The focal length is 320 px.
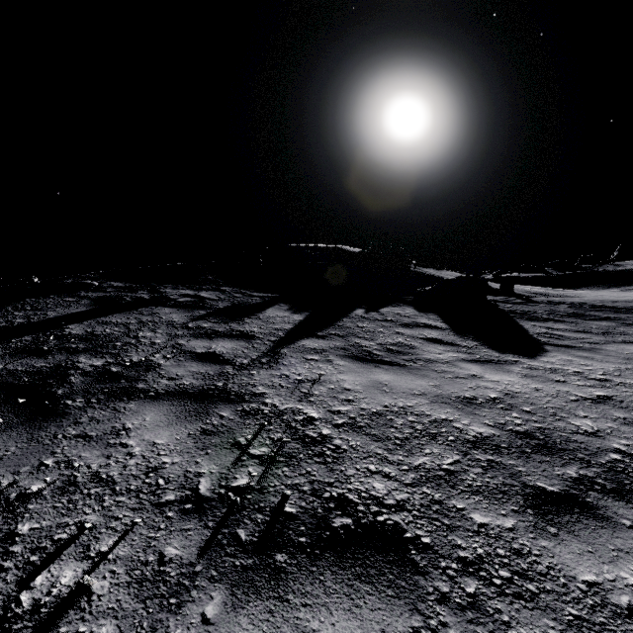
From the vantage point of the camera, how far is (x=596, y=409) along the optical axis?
3303 mm

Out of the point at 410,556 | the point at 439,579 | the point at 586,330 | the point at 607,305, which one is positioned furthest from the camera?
the point at 607,305

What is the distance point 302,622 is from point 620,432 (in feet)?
10.6

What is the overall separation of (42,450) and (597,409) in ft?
16.8

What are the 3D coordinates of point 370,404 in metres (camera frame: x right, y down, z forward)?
(0.57, 0.93, 3.35)

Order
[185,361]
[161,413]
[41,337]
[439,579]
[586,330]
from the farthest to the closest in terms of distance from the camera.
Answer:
[586,330]
[41,337]
[185,361]
[161,413]
[439,579]

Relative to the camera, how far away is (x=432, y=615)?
142cm

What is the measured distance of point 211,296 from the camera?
845cm

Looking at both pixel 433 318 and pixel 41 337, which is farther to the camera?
pixel 433 318

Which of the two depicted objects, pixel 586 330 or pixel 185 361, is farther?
pixel 586 330

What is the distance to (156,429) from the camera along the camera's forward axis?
278 centimetres

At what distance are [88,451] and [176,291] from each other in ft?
22.4

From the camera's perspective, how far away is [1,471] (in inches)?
86.7

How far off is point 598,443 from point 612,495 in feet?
2.36

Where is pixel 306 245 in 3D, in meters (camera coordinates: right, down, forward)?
(-0.68, -4.66, 20.86)

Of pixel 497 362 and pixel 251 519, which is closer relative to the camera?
pixel 251 519

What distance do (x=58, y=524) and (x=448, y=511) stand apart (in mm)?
2310

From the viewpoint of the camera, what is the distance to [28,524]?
1.80 metres

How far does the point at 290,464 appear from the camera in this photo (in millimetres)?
2400

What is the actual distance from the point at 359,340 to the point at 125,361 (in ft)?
12.1

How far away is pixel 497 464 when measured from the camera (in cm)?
244

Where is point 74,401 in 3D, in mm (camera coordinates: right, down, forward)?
(-2449, 856, 3205)

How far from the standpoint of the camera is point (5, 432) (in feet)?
8.65
